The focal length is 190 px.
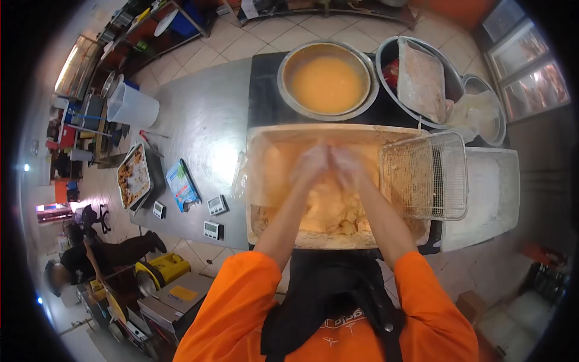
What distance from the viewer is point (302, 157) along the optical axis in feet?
1.578

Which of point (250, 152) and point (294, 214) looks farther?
point (250, 152)

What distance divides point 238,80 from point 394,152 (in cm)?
66.1

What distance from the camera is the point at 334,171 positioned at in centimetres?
50.2

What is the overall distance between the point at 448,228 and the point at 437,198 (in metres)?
0.247

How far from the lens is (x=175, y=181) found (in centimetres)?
66.1

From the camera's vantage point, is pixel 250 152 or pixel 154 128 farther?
pixel 154 128

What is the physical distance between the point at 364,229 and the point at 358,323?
0.380m

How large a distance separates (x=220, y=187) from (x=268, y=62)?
0.537 metres

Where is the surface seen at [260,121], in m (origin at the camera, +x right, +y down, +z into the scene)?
(-0.144, -0.249, 0.647)

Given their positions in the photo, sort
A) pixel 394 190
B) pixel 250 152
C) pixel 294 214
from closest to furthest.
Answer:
pixel 294 214, pixel 250 152, pixel 394 190

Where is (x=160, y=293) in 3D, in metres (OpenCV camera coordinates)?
(-1.029, 0.783, 0.922)

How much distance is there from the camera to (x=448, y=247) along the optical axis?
17.32 inches

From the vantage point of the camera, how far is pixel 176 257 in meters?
1.581

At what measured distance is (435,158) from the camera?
41.9 cm

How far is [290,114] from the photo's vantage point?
635 millimetres

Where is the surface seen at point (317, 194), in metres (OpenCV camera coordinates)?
(0.055, 0.017, 0.550)

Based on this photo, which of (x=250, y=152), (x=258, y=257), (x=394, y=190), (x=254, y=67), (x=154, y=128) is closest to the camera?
(x=258, y=257)

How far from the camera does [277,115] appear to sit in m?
0.637

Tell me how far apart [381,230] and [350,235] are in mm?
154

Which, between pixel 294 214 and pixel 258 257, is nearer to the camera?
pixel 258 257

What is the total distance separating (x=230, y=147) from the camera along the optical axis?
0.670 m

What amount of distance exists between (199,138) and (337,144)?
55.2 cm
